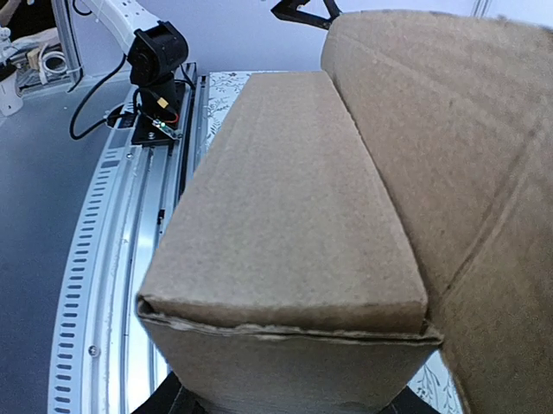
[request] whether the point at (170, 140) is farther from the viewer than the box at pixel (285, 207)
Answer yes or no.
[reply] Yes.
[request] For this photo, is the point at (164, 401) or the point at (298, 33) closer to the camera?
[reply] The point at (164, 401).
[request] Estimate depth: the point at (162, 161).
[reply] 393 millimetres.
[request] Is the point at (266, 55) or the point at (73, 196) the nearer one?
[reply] The point at (73, 196).
